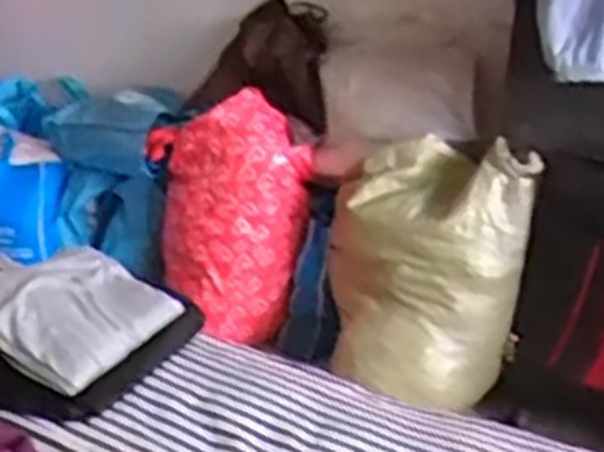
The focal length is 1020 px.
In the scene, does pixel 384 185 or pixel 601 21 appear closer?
pixel 601 21

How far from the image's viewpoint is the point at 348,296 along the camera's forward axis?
6.349ft

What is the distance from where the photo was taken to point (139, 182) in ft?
7.178

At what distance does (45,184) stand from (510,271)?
3.284 ft

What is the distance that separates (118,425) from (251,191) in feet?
2.958

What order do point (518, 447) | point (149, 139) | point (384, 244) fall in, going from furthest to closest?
point (149, 139) > point (384, 244) > point (518, 447)

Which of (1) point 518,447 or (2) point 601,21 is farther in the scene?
(2) point 601,21

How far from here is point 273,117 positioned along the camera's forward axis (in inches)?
76.65

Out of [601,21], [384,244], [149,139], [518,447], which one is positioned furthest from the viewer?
[149,139]

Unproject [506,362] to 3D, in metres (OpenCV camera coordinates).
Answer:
(0.373, 0.252, 1.910)

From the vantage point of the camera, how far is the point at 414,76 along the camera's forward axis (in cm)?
185.8

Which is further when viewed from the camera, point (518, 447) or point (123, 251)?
point (123, 251)

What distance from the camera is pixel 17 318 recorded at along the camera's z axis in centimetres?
114.1

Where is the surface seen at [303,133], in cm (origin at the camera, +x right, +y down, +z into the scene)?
(0.1, -17.4, 196.4)

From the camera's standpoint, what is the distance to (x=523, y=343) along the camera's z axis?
189.5 centimetres

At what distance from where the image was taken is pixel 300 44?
192.9 centimetres

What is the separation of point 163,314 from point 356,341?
68.9cm

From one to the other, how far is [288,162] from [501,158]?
39.5cm

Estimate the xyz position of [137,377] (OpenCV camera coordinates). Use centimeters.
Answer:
(-18.9, 17.4, 115.6)

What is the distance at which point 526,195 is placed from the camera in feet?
5.766

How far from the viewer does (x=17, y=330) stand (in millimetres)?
1136

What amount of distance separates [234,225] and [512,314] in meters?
0.543

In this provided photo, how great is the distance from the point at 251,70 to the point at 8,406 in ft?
3.477
